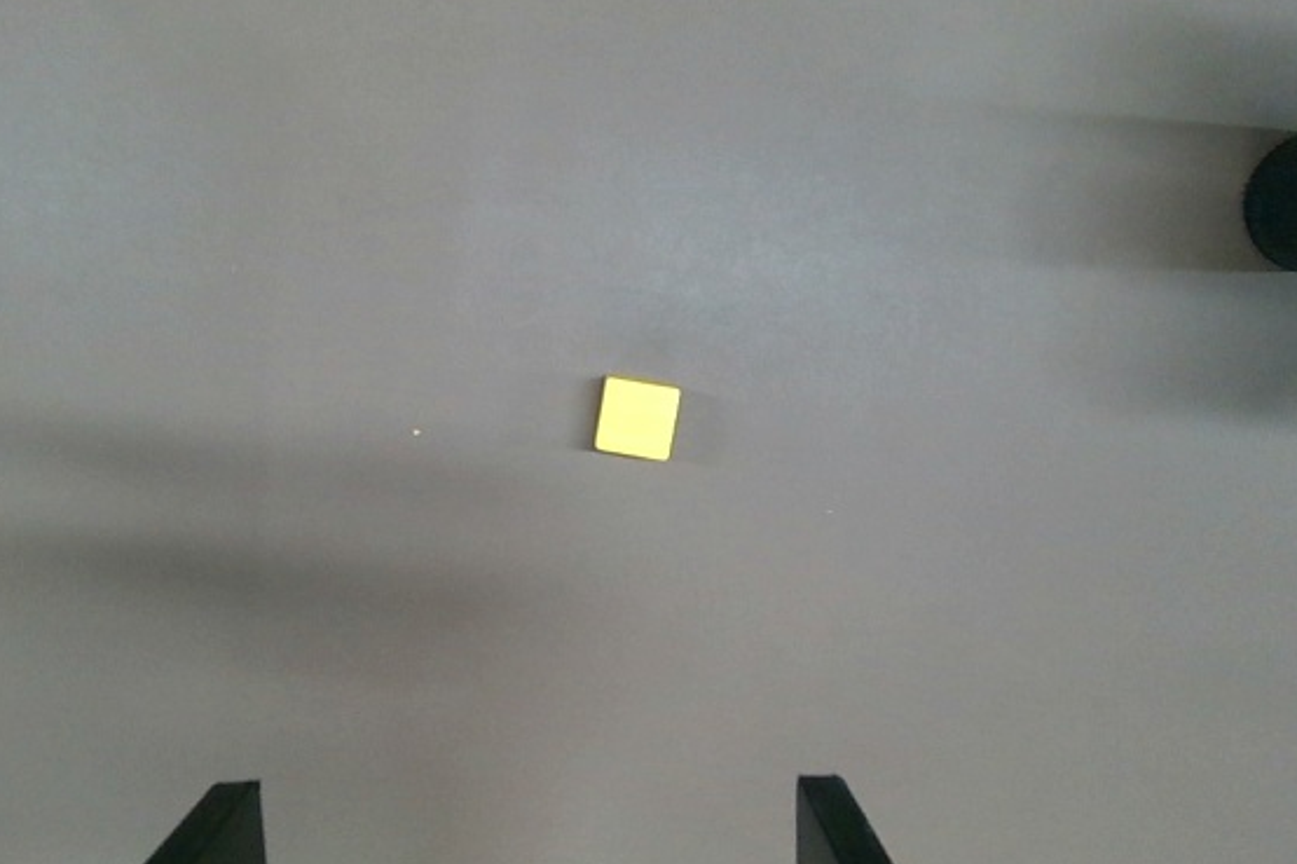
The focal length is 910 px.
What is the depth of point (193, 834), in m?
0.129
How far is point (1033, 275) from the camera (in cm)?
63.3
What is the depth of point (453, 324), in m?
0.643
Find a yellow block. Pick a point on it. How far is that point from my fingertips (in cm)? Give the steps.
Where the fingertips would meet: at (531, 794), depth ≈ 16.4 cm
Yellow block: at (640, 413), depth ≈ 60.3 cm
Forward = object depth - fingertip depth = 60.3 - 16.4 = 43.9 cm
Right of the fingertips ≈ 4.3 cm
Down from the fingertips ≈ -9.4 cm
Distance = sqrt(forward^2 + right^2 + down^2) = sqrt(43.9^2 + 4.3^2 + (-9.4)^2) = 45.1 cm
